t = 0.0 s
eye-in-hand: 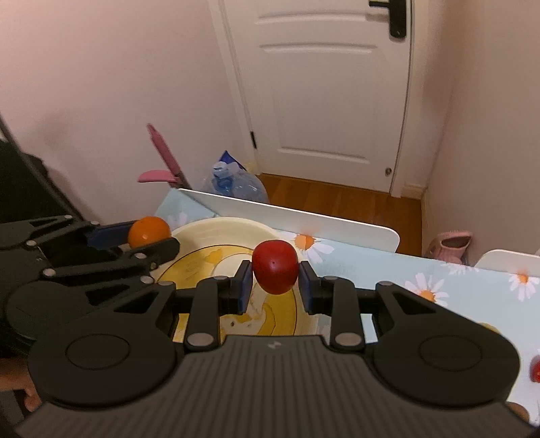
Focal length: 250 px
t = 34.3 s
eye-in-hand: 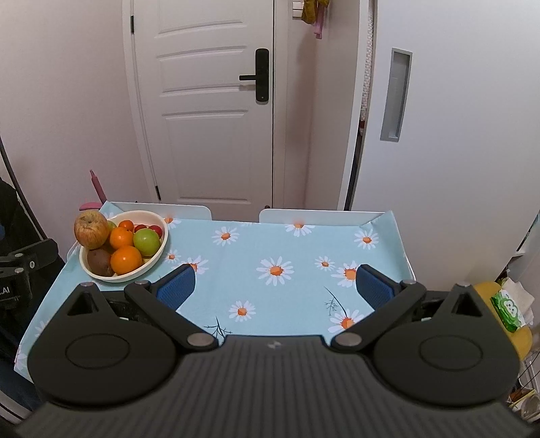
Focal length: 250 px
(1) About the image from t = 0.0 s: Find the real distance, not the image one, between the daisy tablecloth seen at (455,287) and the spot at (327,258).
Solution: approx 148 mm
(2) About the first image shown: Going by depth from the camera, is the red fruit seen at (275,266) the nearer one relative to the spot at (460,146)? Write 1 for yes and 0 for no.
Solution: 1
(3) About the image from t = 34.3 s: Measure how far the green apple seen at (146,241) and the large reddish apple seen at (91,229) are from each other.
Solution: roughly 107 mm
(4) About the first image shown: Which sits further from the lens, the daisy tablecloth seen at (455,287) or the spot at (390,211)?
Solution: It's the spot at (390,211).
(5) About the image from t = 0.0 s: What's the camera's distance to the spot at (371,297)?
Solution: Maybe 86 mm.
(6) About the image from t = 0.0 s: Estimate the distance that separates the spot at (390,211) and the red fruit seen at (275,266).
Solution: It's about 1228 mm.
